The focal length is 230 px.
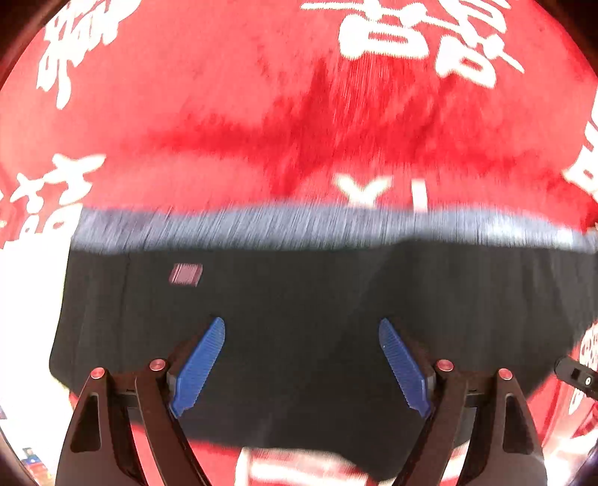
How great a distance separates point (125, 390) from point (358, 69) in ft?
0.698

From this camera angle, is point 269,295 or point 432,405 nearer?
point 432,405

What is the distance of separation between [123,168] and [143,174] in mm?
45

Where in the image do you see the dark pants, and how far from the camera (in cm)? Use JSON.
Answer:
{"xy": [299, 299], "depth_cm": 14.1}

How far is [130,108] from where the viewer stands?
5.60 inches

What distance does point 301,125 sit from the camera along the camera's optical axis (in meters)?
0.172

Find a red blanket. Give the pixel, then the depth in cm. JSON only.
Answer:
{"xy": [224, 94], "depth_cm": 14.4}

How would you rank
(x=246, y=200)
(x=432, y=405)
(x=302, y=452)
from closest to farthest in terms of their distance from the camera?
(x=432, y=405) → (x=302, y=452) → (x=246, y=200)

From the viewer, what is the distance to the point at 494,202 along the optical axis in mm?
148

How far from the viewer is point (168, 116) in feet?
0.523

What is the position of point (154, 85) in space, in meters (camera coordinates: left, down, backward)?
(0.126, -0.145, -0.126)

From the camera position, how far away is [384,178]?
175 millimetres

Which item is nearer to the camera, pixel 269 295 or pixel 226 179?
pixel 269 295

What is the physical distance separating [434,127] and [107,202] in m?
0.352

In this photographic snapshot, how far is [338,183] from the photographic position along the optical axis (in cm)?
18.3

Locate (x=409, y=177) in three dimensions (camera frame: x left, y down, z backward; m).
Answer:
(-0.092, -0.065, -0.172)

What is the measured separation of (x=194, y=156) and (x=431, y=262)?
0.754 feet

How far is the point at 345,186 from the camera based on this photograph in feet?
0.590

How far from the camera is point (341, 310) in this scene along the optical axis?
5.47 inches
